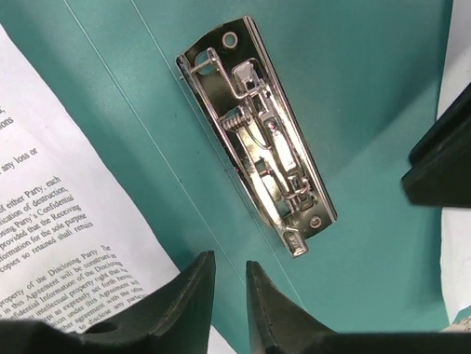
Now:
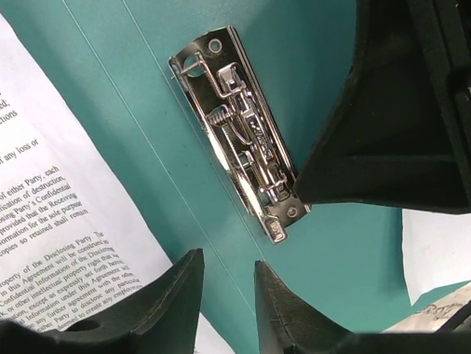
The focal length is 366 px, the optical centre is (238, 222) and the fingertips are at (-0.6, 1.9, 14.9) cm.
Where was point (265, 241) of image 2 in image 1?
[284, 253]
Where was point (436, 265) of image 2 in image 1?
out of view
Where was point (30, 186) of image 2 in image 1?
[30, 198]
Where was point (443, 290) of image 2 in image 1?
out of view
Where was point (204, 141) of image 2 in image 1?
[217, 146]
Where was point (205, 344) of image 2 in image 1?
out of view
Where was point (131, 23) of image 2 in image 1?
[136, 16]
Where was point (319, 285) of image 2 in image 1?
[344, 300]
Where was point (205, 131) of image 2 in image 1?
[217, 136]
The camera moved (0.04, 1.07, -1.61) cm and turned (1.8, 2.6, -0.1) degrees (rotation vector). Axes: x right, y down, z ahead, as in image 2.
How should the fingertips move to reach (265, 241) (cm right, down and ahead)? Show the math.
Match in image 1: (284, 253)
Lens distortion: small
With the camera's turn undone = (284, 253) rotated by (-1.8, -2.6, 0.1) degrees = (267, 265)
Disparity in y = 265 - 241 = 24 px
Pixels from centre = 265 - 222 = 43 px
Depth = (focal length * move down - pixels from centre * move ahead) / disparity = (366 * 1.07 - 43 * (-1.61)) / 24 = (391.62 - (-69.23)) / 24 = 460.85 / 24 = 19.2 cm
Right of the camera = (x - centre x) * depth / focal length = (265 - 238) * 19.2 / 366 = 1.4 cm
Down from the camera = (y - centre y) * depth / focal length = (241 - 222) * 19.2 / 366 = 1.0 cm
From the fingertips = (right, down, depth) - fingertips = (1.4, 1.0, 19.2) - (-0.6, 1.9, 14.9) = (2.0, -0.9, 4.3) cm
Would the fingertips close on that exact spot? no
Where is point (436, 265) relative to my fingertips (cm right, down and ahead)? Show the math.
Match in image 1: out of view, so can't triangulate
Depth by eye: about 22.0 cm
Right of the camera = (x - centre x) * depth / focal length = (436 - 238) * 22.0 / 366 = 11.9 cm
Down from the camera = (y - centre y) * depth / focal length = (265 - 222) * 22.0 / 366 = 2.6 cm
From the fingertips = (right, down, depth) - fingertips = (11.9, 2.6, 22.0) - (-0.6, 1.9, 14.9) = (12.5, 0.7, 7.1) cm
Would the fingertips close on that exact spot? no
